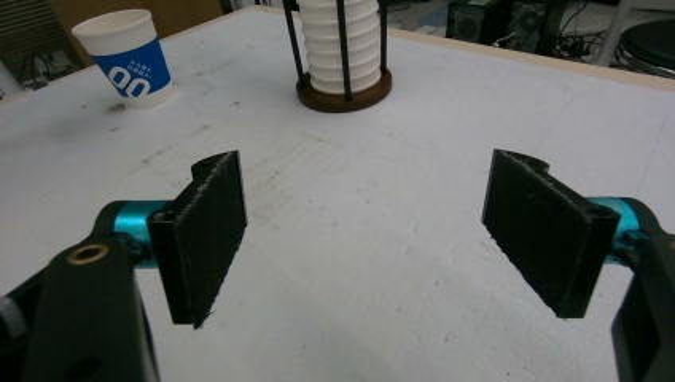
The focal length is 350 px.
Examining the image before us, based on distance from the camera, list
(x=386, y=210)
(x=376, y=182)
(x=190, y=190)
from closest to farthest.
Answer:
(x=190, y=190), (x=386, y=210), (x=376, y=182)

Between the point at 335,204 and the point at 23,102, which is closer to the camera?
the point at 335,204

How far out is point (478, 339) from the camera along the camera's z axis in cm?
17.7

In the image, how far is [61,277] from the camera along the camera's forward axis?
0.198ft

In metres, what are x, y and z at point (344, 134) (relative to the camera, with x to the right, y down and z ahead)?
(0.007, -0.053, 0.327)

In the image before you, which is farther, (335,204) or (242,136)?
(242,136)

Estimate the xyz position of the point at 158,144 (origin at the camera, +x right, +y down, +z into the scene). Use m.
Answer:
(-0.182, -0.047, 0.351)

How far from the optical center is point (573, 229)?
0.238 ft

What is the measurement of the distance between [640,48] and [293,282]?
3.457ft

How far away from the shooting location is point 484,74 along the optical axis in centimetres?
38.2

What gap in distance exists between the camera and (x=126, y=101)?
1.346 ft

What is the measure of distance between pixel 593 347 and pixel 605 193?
0.120m

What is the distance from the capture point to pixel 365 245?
0.753 ft

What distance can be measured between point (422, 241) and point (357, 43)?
20.4 cm

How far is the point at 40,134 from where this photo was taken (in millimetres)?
395

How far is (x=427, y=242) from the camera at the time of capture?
0.225 m

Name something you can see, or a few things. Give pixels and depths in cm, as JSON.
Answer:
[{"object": "holder", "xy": [346, 88], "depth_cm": 34.1}]

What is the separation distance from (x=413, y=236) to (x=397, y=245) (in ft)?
0.043
